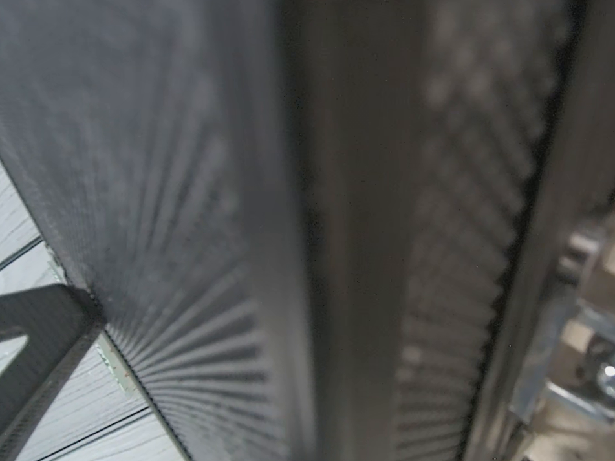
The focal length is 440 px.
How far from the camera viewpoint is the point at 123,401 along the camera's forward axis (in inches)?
20.09

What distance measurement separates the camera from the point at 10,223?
476mm

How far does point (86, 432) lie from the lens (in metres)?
0.500

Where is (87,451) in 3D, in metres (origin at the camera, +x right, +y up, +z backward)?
(-0.208, -0.207, -0.500)

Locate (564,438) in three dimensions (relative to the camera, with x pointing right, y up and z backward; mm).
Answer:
(62, -48, -93)

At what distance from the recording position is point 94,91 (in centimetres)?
7.5

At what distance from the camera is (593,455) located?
8.7cm

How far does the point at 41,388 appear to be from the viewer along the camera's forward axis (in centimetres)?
14.6

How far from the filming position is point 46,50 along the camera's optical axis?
8.3 centimetres

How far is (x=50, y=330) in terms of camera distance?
149 millimetres

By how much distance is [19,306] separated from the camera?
0.147m
